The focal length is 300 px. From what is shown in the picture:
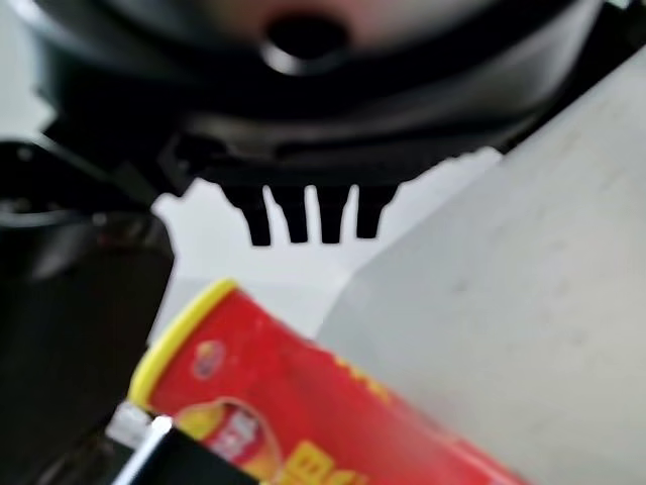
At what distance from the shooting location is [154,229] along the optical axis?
0.064 m

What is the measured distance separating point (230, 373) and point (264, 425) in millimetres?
23

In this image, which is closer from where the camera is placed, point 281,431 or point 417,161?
point 417,161

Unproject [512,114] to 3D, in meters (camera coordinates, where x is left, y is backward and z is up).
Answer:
(-0.034, -0.054, 0.024)

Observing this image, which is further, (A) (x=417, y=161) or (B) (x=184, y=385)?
(B) (x=184, y=385)

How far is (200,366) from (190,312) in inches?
0.82

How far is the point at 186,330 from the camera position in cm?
11.8

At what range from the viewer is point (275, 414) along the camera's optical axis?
0.379ft

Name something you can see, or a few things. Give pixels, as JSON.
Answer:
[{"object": "red can", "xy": [304, 405]}]

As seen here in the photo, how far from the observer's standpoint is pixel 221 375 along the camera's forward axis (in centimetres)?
11.7

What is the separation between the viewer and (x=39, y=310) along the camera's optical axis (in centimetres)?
5.0

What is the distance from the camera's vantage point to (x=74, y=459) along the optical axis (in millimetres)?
73

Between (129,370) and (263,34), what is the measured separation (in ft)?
0.255

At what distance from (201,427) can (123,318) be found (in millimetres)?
71

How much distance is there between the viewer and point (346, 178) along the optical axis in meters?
0.077

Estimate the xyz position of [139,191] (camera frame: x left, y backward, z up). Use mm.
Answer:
(37, -61, 12)

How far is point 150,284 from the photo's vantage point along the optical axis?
0.224 feet

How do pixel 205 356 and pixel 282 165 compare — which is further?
pixel 205 356
